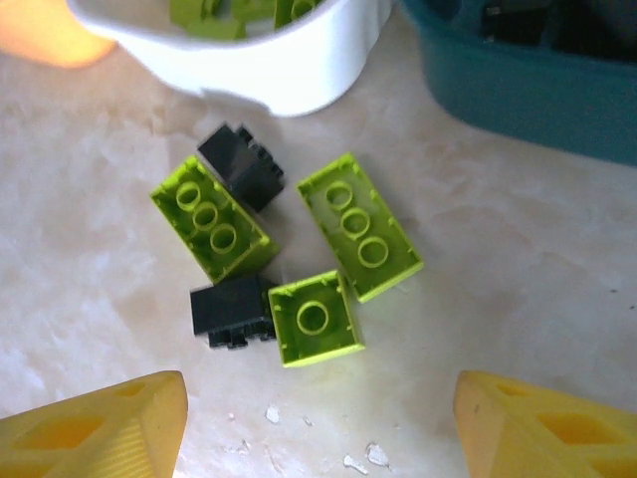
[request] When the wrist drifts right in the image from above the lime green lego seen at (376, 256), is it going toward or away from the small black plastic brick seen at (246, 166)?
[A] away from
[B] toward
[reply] A
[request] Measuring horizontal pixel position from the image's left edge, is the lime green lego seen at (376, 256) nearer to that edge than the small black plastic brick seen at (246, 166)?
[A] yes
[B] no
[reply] B
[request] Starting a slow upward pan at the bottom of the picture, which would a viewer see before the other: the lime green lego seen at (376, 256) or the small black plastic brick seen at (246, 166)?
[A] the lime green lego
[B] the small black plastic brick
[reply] A
